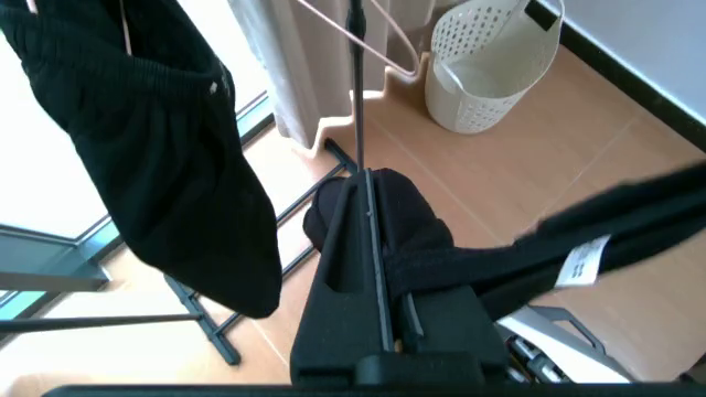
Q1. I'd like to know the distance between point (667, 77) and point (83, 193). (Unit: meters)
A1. Roughly 2.085 meters in a straight line.

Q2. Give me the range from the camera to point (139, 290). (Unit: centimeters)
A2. The depth is 127.1 centimeters.

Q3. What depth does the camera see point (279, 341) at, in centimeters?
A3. Close to 123.3 centimeters.

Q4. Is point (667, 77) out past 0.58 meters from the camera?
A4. Yes.

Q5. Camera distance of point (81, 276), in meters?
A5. Around 1.161 meters.

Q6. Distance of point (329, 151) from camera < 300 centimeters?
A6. Yes.

